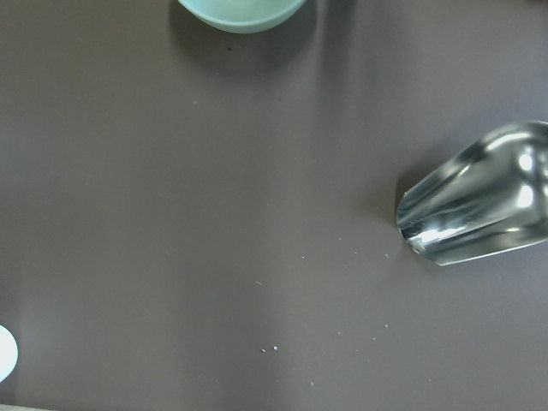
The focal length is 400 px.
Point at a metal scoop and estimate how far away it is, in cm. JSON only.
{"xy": [480, 205], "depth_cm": 32.8}
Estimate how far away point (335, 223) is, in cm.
35.8
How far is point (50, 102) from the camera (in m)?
0.371
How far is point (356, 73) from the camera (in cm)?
35.7
